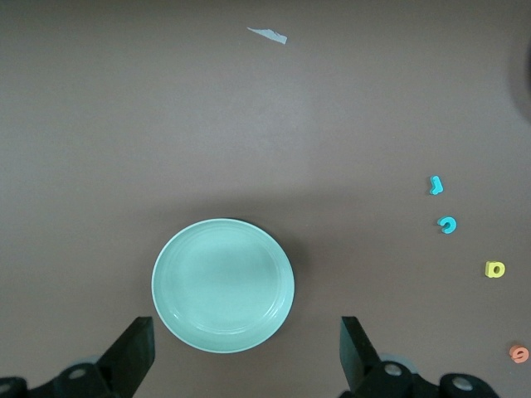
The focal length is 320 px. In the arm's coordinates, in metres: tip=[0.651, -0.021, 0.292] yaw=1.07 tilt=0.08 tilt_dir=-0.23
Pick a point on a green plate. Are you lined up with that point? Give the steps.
Green plate: at (224, 283)
Going straight down, the gripper lands at: (256, 211)
Offset right in the image ≈ -0.048 m
Offset up in the image ≈ -0.105 m
Image right, in the arm's axes = (cos(yaw), sin(yaw)) = (cos(1.07), sin(1.07)) = (0.480, 0.877)
Image up, in the arm's axes = (-sin(yaw), cos(yaw)) = (-0.877, 0.480)
Move = offset right × image right + offset up × image up = -0.048 × (0.480, 0.877) + (-0.105) × (-0.877, 0.480) = (0.069, -0.092) m
New position = tip + move = (0.651, -0.021) + (0.069, -0.092) = (0.720, -0.113) m
Distance to move = √(0.069² + (-0.092)²) = 0.115 m
Lined up (within 0.02 m)? 0.115 ≥ 0.02, so no
